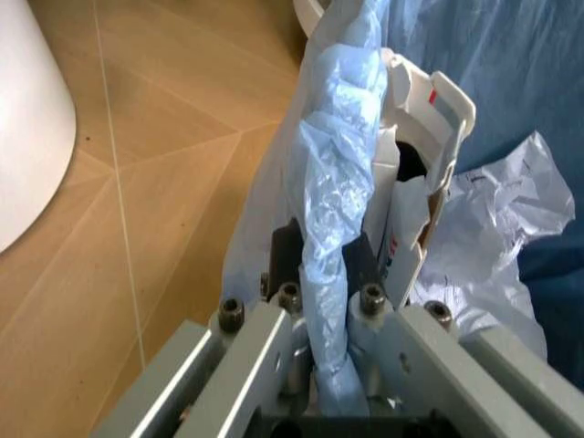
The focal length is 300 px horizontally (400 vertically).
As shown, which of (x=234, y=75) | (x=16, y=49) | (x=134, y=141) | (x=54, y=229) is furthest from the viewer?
(x=234, y=75)

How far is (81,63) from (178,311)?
400 millimetres

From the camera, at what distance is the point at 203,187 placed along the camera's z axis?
468mm

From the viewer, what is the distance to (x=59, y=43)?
0.54 meters

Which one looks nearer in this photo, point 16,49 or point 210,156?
point 16,49

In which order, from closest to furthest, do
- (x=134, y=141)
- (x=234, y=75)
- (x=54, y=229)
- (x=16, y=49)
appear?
(x=16, y=49), (x=54, y=229), (x=134, y=141), (x=234, y=75)

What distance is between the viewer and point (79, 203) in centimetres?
43.1

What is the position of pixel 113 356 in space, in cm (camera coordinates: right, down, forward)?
(-22.2, 12.7, 36.6)

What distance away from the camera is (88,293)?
1.273 ft

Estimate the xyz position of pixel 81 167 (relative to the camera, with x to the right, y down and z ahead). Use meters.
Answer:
(-0.323, -0.062, 0.452)

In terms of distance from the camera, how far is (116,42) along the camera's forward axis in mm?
555

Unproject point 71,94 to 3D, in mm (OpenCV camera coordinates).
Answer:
(-374, -162, 498)

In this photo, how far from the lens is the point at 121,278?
0.40 m

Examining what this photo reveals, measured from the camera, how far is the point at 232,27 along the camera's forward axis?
0.61m

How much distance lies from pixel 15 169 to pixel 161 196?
0.550 feet

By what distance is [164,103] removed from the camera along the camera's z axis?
51.7 centimetres

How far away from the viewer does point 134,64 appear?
54.1 centimetres

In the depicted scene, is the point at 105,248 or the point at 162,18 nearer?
the point at 105,248

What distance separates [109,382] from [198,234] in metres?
0.18

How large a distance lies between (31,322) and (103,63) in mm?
352

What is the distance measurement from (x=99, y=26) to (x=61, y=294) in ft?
1.33

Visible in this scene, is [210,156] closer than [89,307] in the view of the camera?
No

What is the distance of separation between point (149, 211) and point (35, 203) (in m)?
0.14
